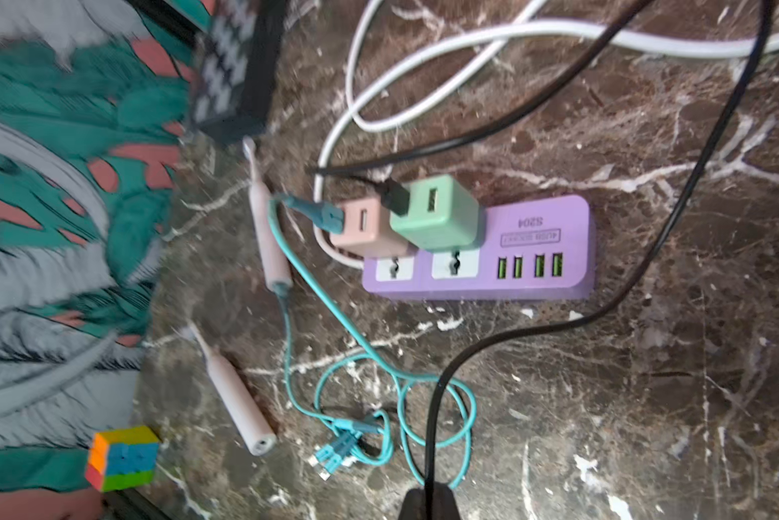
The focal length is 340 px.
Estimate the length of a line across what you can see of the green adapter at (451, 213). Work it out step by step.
Actual size ≈ 4.5 cm
Endpoints: (406, 212), (481, 214)
Apparent size = sqrt((481 - 406)^2 + (214 - 212)^2) = 75 px
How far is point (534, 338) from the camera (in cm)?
21.6
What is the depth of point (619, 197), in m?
0.201
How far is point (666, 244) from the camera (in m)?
0.186
